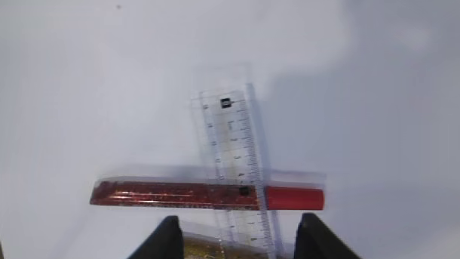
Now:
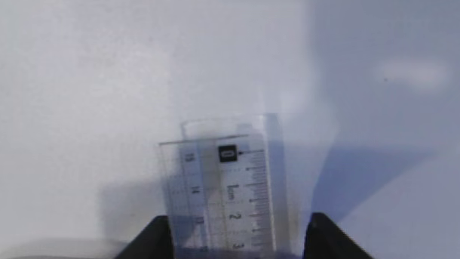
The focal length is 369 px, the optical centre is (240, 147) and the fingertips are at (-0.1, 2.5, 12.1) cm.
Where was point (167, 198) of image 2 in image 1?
[196, 132]
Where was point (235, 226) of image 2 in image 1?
[234, 145]
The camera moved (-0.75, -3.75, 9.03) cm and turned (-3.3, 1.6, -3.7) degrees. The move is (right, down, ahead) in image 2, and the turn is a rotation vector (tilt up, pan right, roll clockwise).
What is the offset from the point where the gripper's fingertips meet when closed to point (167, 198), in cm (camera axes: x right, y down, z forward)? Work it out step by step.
In image 1: (196, 132)
Lens distortion: small
With the camera's turn undone = (196, 132) rotated by (3.3, -1.6, 3.7) degrees = (187, 107)
Parallax in y = 107 - 198 = -91 px
Pixels from centre = 107 - 147 = -40 px
Depth = (focal length · move down - pixels from centre · move ahead) / parallax = (369 · (-3.75) - (-40) · 9.03) / (-91) = (-1383.75 - (-361.2)) / (-91) = -1022.55 / (-91) = 11.2 cm
Right of the camera = (x - centre x) · depth / focal length = (167 - 240) · 11.2 / 369 = -2.2 cm
Down from the camera = (y - centre y) · depth / focal length = (198 - 147) · 11.2 / 369 = 1.5 cm
From the fingertips = (right, down, depth) - fingertips = (-2.2, 1.5, 11.2) - (-0.1, 2.5, 12.1) = (-2.1, -1.0, -0.9) cm
Between the fingers? maybe
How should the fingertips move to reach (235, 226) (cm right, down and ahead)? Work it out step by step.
In image 1: (234, 145)
Lens distortion: small
With the camera's turn undone = (234, 145) rotated by (3.3, -1.6, 3.7) degrees = (224, 123)
Parallax in y = 123 - 226 = -103 px
Pixels from centre = 123 - 147 = -24 px
Depth = (focal length · move down - pixels from centre · move ahead) / parallax = (369 · (-3.75) - (-24) · 9.03) / (-103) = (-1383.75 - (-216.72)) / (-103) = -1167.03 / (-103) = 11.3 cm
Right of the camera = (x - centre x) · depth / focal length = (235 - 240) · 11.3 / 369 = -0.2 cm
Down from the camera = (y - centre y) · depth / focal length = (226 - 147) · 11.3 / 369 = 2.4 cm
From the fingertips = (right, down, depth) - fingertips = (-0.2, 2.4, 11.3) - (-0.1, 2.5, 12.1) = (-0.1, -0.1, -0.8) cm
Between the fingers? yes
